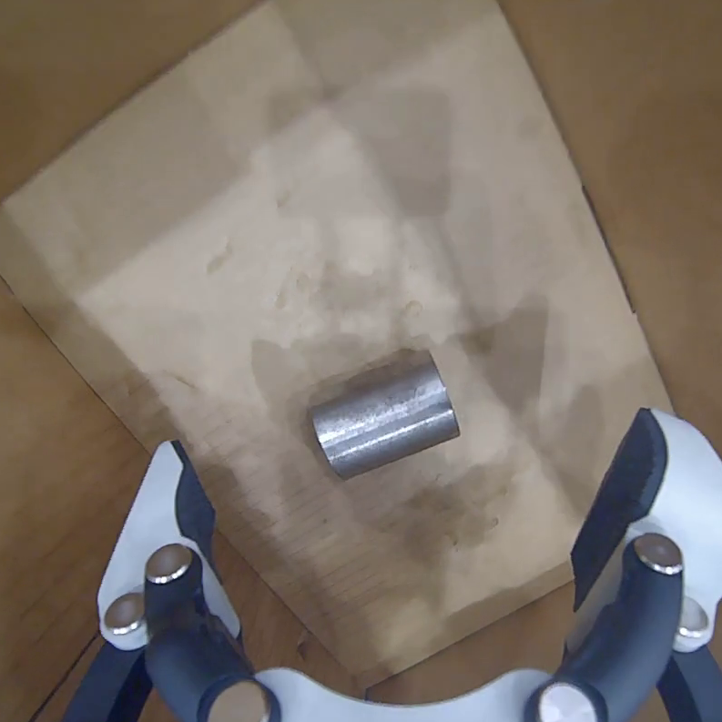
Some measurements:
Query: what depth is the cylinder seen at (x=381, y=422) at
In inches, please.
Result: Around 6.5 inches
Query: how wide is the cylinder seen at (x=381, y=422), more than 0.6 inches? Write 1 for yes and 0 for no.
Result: 1
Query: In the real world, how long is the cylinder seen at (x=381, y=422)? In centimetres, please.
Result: Around 5.1 centimetres
